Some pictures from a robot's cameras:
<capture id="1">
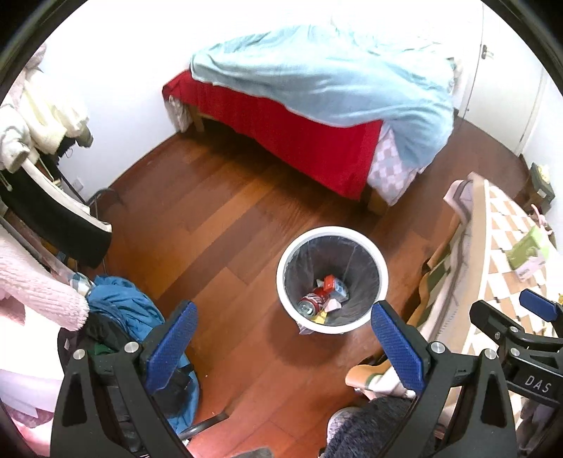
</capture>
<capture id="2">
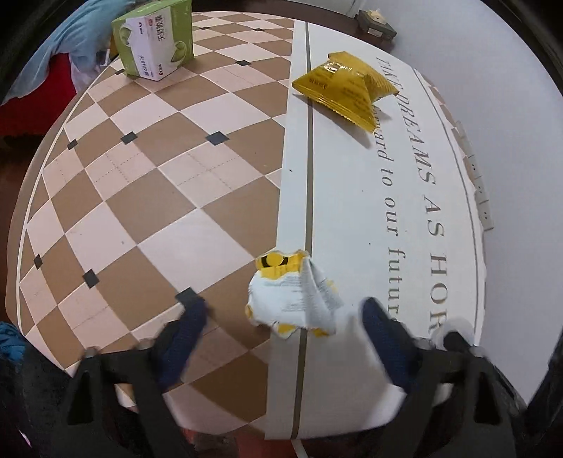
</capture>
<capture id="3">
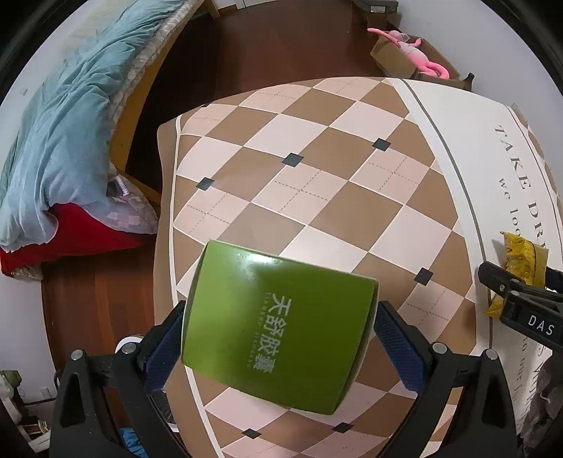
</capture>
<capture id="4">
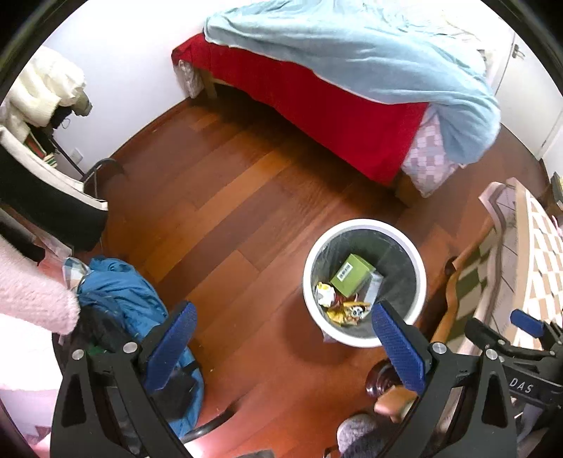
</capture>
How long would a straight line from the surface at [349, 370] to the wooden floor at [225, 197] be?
The distance is about 75.5 cm.
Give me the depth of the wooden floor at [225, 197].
Roughly 81.9 cm.
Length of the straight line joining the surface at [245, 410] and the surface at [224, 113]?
Approximately 140.5 cm.
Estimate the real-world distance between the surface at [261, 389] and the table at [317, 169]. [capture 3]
Roughly 15.8 cm in a straight line.
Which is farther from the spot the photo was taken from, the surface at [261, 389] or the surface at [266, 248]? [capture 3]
The farther one is the surface at [266, 248].
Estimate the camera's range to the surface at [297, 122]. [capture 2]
I'd say 16.7 cm.
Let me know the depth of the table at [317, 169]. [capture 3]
About 17.0 cm.
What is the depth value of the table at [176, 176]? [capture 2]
I'd say 13.7 cm.
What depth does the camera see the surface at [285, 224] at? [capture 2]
Roughly 14.5 cm from the viewpoint.
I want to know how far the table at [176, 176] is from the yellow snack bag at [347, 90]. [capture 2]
About 15.5 cm apart.
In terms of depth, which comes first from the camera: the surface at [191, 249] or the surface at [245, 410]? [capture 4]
The surface at [245, 410] is closest.
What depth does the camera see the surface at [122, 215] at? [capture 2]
It's 12.3 cm away.
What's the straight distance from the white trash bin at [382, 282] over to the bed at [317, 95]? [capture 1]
Around 55.6 cm, point to point.
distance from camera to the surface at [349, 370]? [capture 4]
It's about 53.2 cm away.
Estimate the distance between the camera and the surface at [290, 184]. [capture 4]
81.9 cm.
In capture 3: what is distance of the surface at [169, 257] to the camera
17.8 cm, roughly.
